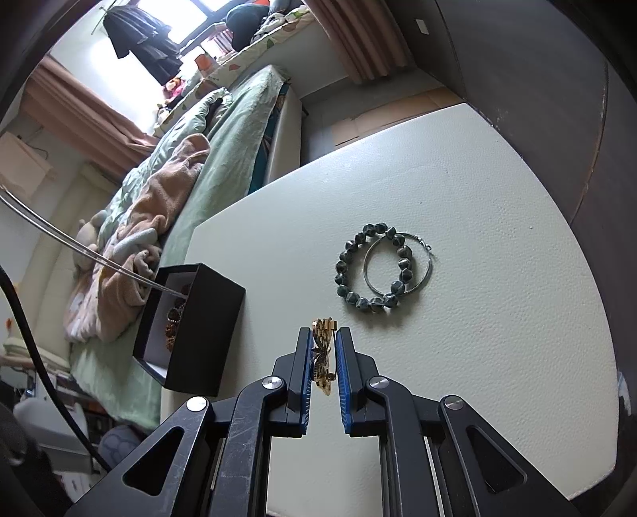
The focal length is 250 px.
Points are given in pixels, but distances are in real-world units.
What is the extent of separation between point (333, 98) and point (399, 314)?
65.81 inches

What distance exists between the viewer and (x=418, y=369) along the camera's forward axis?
13.1 centimetres

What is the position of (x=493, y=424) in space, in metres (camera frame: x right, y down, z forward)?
(0.094, 0.082, 0.091)

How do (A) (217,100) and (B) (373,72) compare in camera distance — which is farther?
(B) (373,72)

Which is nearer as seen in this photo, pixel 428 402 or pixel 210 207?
pixel 428 402

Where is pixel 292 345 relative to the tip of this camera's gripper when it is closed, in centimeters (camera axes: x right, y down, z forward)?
(-2.5, 1.9, 5.5)

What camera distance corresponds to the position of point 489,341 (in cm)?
11.4

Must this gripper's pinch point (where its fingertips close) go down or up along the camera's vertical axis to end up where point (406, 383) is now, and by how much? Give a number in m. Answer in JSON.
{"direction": "down", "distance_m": 0.029}

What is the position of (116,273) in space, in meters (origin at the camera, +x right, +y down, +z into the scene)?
(-0.385, -0.001, 0.341)

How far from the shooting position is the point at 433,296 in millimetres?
145

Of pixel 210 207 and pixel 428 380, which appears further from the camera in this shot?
pixel 210 207

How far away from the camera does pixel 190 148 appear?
566mm

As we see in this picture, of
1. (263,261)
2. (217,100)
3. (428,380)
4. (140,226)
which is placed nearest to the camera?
(428,380)

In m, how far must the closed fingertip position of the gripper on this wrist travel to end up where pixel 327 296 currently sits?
0.06

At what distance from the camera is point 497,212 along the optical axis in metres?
0.14

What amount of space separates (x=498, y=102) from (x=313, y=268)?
89.2cm

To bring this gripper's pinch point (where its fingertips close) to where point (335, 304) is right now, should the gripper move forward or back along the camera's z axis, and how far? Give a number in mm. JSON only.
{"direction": "forward", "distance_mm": 51}

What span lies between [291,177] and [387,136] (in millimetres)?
126

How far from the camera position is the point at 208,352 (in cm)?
19.8

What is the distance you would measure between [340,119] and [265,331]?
4.377 feet

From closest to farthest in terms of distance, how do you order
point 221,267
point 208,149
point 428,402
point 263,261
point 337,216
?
1. point 428,402
2. point 337,216
3. point 263,261
4. point 221,267
5. point 208,149

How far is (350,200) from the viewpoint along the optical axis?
8.57 inches

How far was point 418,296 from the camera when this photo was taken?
0.15 m

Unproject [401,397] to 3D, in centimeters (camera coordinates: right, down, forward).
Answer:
(2.5, 4.0, 6.9)

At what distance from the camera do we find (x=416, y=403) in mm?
70

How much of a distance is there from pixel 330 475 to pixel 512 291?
16.4 centimetres

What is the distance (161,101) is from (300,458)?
279.0cm
